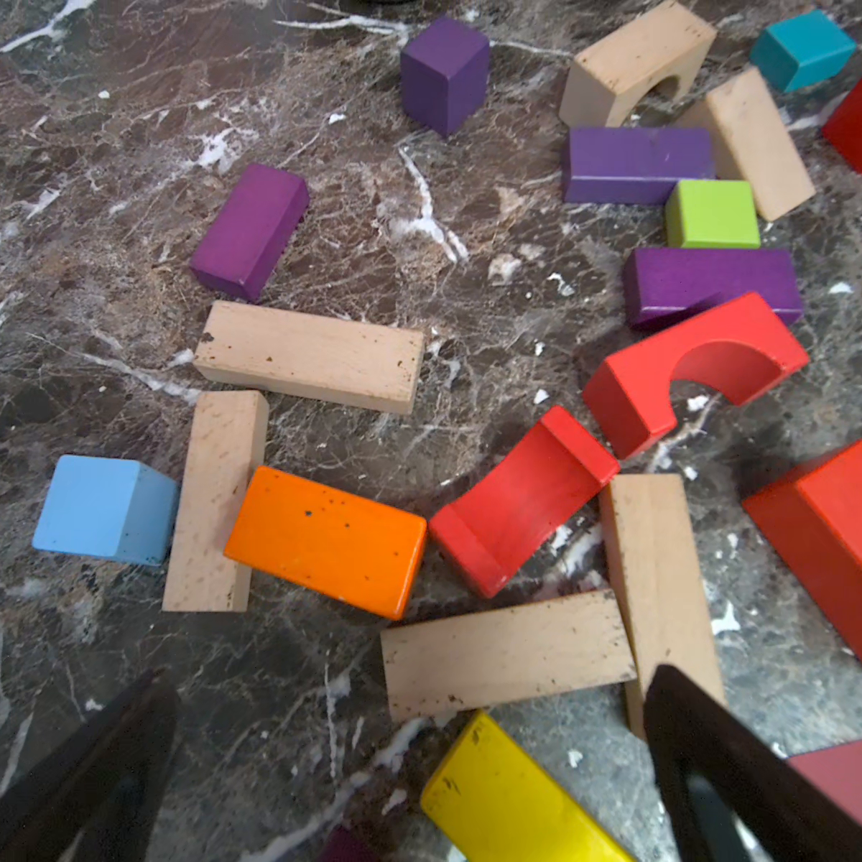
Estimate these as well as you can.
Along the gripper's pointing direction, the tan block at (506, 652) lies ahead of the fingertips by 4.0 centimetres.
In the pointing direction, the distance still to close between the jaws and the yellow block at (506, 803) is 1.3 centimetres.
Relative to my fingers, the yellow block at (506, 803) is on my right.
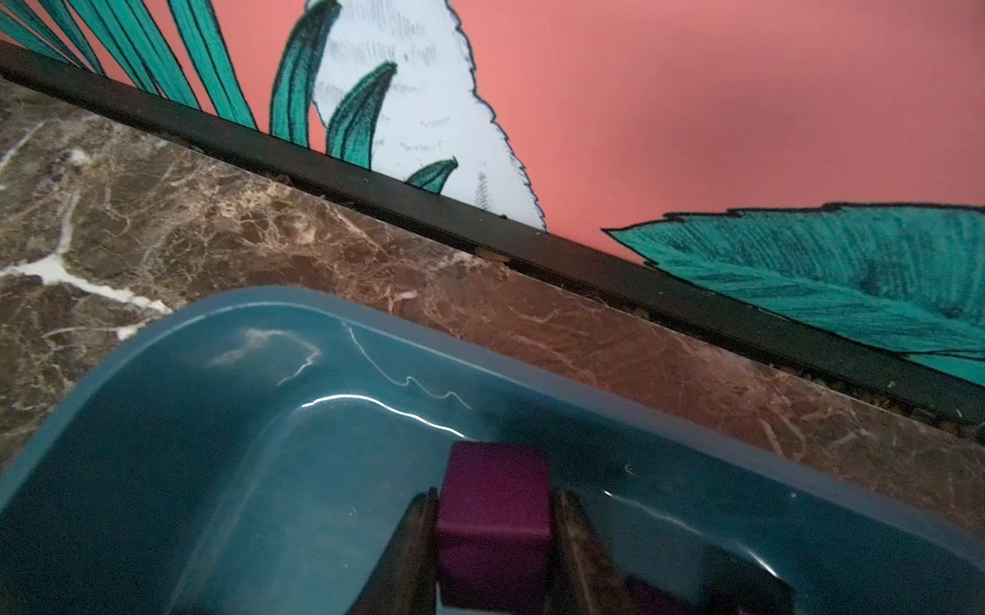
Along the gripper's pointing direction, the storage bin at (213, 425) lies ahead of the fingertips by 2.5 centimetres.
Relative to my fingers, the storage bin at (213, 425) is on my left.
